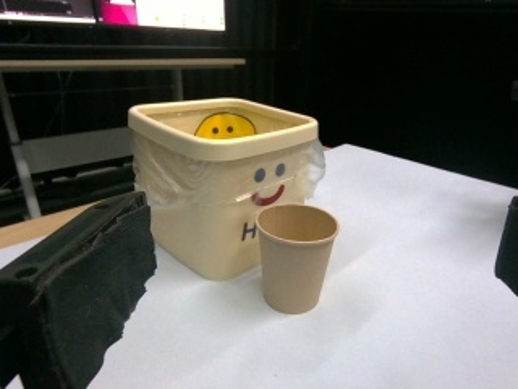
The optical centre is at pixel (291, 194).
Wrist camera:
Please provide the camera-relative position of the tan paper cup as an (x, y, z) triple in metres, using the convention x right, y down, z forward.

(0.005, 0.032, 0.349)

